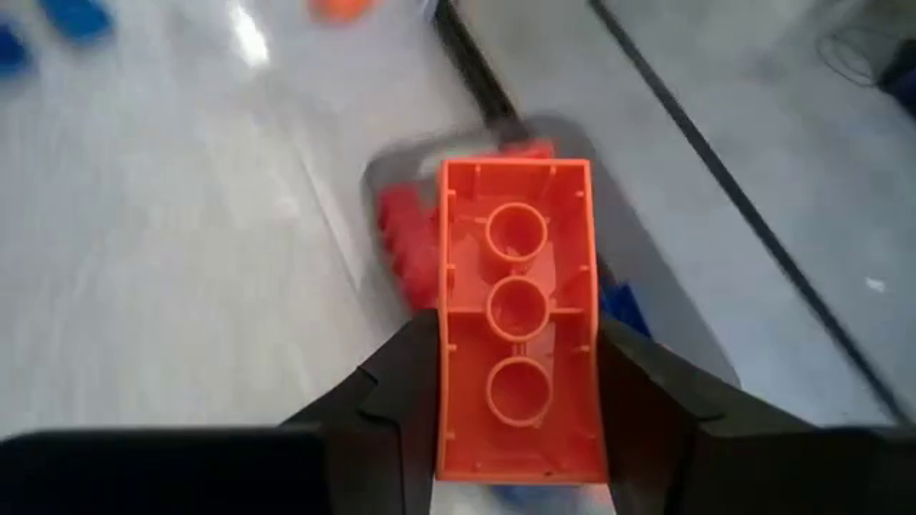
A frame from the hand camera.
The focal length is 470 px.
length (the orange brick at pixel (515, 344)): 0.06 m
